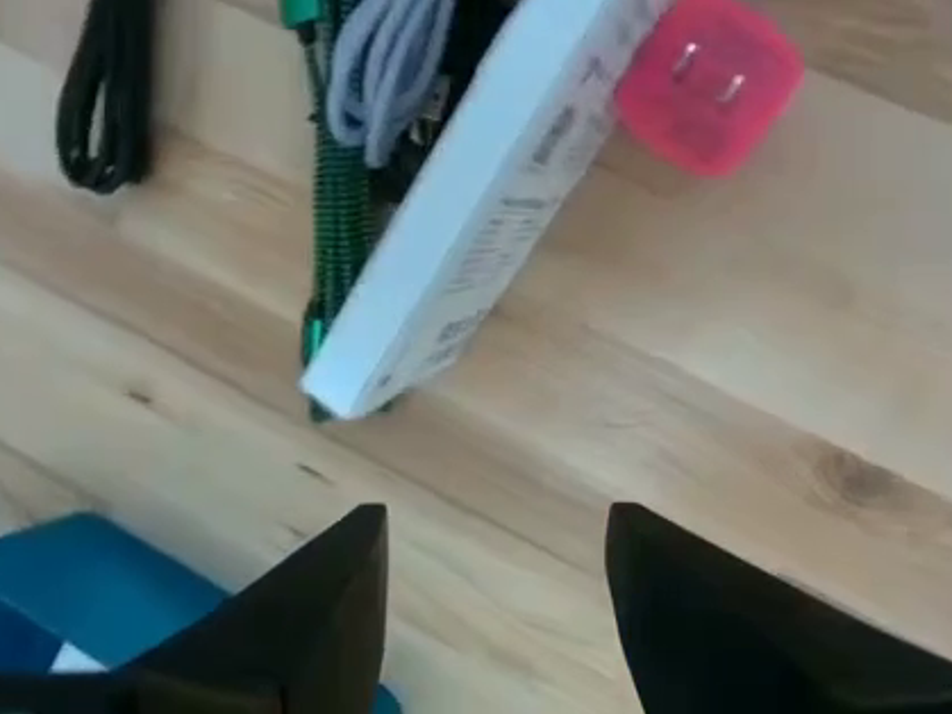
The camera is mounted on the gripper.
Is the gripper's aim off the pink plug at 712,80 by no more than 4.2 cm?
a. No b. Yes
Answer:
a
How far forward until the jaws are level with the pink plug at 712,80?
a. 9 cm b. 5 cm
Answer:
a
